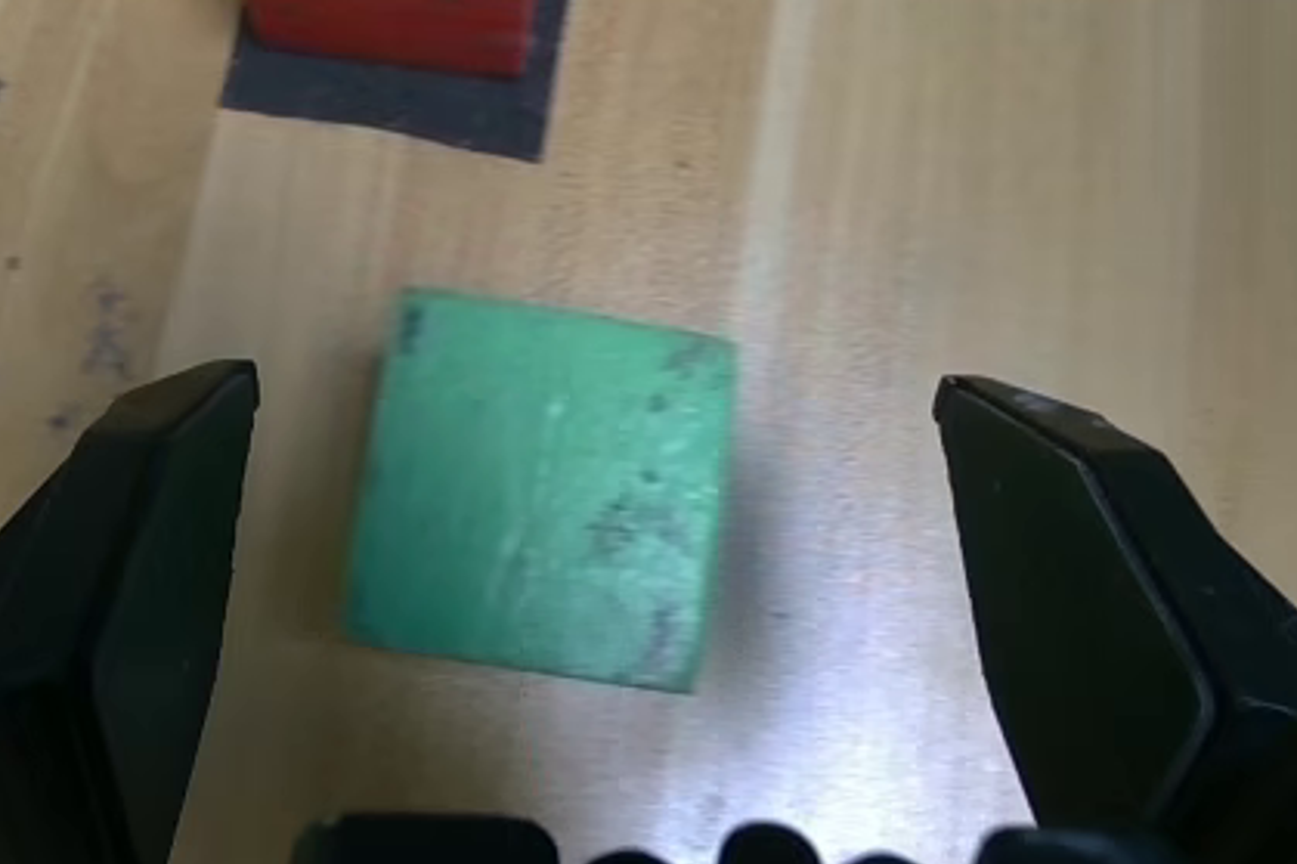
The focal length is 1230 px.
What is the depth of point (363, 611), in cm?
13.4
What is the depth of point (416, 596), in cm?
13.4
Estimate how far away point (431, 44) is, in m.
0.179
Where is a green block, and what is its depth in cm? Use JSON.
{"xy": [543, 481], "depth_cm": 13.7}
